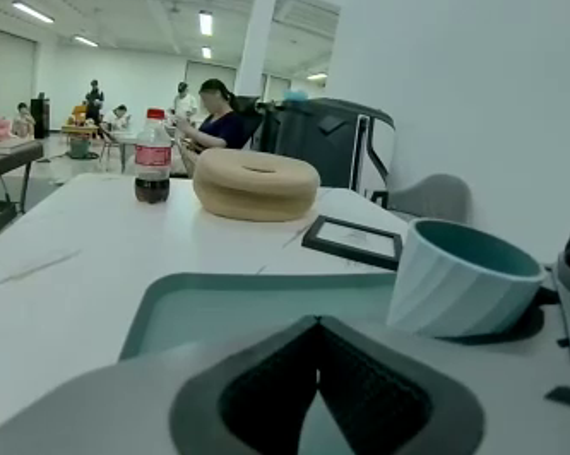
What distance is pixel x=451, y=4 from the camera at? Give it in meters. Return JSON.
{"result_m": 1.033}
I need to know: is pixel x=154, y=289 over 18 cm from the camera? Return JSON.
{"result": true}
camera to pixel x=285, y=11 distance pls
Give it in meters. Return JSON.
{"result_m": 2.686}
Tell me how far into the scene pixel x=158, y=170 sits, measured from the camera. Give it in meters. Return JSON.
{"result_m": 0.401}
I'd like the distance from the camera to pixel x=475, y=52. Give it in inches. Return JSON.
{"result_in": 38.4}
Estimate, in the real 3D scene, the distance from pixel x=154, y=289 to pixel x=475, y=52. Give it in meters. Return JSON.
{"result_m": 1.685}
